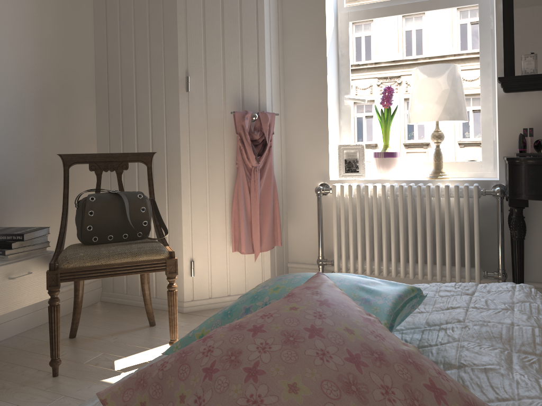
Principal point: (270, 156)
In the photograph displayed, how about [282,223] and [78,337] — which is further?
[282,223]

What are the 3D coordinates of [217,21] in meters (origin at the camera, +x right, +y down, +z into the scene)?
(-0.31, -0.77, 2.66)

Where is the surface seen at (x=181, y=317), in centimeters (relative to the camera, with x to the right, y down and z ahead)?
(-48, 87, 250)

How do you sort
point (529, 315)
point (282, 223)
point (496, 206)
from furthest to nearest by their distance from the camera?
1. point (282, 223)
2. point (496, 206)
3. point (529, 315)

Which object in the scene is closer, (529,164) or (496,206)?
(529,164)

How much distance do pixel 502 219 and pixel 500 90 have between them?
69cm

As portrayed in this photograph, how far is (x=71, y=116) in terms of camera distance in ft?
8.74

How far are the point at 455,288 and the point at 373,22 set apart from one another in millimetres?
2292

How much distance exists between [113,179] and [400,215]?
1.68 meters

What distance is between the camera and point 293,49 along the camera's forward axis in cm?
300

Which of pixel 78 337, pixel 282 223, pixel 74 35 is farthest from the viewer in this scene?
pixel 282 223

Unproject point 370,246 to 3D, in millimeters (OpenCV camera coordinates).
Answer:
(565, 517, 2660)

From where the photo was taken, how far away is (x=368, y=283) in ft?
2.81

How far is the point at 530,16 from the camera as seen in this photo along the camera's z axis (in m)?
2.44

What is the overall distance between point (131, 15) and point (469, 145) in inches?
84.5

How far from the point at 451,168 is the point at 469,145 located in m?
0.17

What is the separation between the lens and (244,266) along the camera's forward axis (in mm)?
2715

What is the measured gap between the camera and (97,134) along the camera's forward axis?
2831 mm

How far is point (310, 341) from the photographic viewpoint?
1.71 feet

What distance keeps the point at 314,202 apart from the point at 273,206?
32cm

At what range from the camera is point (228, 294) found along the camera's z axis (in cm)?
269

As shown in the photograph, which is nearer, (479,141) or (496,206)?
(496,206)

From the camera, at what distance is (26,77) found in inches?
94.7
